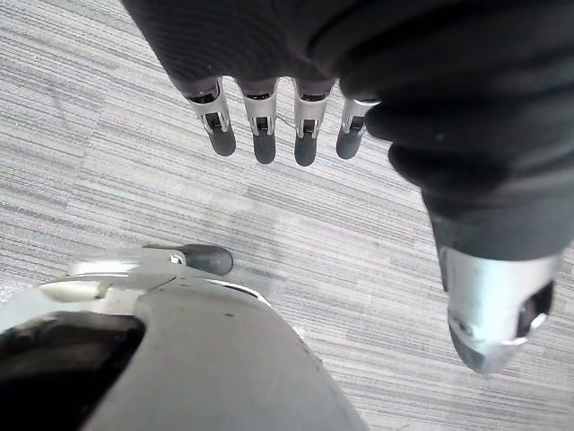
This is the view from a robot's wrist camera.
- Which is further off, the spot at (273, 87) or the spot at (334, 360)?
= spot at (334, 360)
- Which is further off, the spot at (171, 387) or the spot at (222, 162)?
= spot at (222, 162)
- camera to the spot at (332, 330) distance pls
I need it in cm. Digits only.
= 60.6
